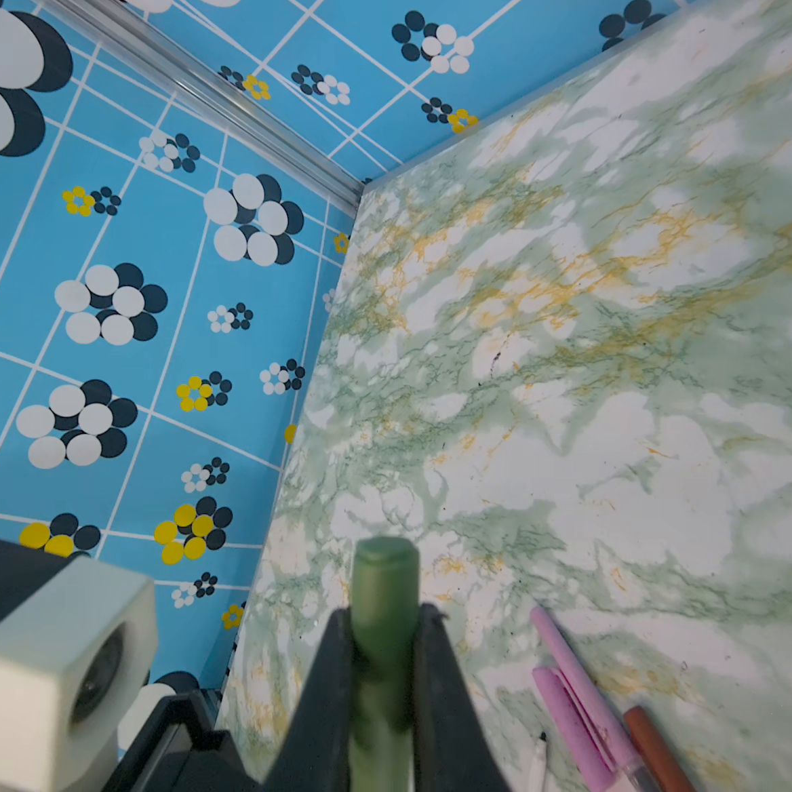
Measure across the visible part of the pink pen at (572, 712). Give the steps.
Physical size ≈ 3.0 cm
Edges: (555, 723), (601, 696)
Size in pixels = sqrt((601 - 555)^2 + (723 - 696)^2) = 53 px
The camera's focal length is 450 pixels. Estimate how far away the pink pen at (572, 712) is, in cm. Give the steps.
Distance = focal length * physical size / size in pixels = 450 * 3.0 / 53 = 25.5 cm
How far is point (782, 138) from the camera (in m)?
0.266
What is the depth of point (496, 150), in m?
0.468
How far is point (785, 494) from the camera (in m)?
0.218
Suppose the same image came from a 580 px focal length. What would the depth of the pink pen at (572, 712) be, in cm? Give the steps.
Distance = focal length * physical size / size in pixels = 580 * 3.0 / 53 = 32.8 cm
